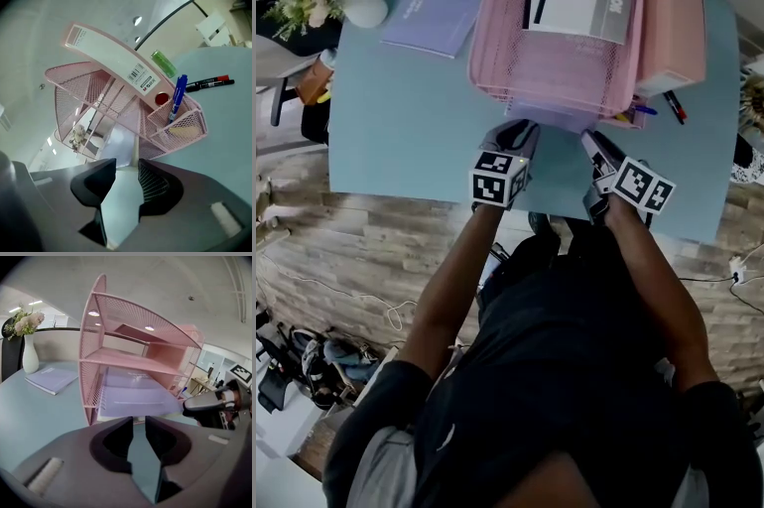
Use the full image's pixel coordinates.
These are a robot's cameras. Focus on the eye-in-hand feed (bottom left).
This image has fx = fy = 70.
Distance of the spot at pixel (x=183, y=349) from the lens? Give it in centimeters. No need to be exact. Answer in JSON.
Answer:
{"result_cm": 18}
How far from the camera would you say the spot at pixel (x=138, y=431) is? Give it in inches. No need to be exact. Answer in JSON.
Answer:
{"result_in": 7}
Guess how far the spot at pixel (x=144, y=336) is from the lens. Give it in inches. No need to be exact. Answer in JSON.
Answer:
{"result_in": 9}
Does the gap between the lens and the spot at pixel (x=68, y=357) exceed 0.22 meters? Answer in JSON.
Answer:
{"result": true}
